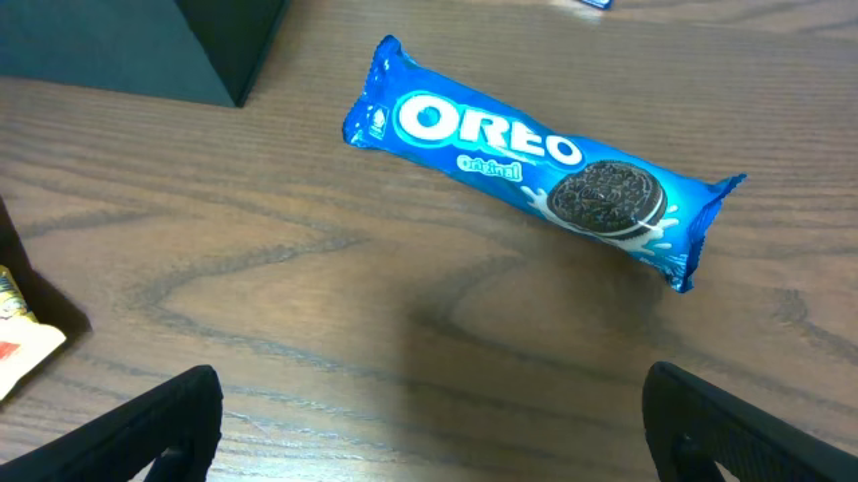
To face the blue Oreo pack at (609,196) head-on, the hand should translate 3.1 inches right and 0.4 inches up.
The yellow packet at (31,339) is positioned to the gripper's left.
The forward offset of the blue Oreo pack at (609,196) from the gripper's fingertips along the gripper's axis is 4.2 inches.
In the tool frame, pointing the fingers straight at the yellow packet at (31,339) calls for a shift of 6.7 inches left and 1.8 inches down.
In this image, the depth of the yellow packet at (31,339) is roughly 7.3 inches.
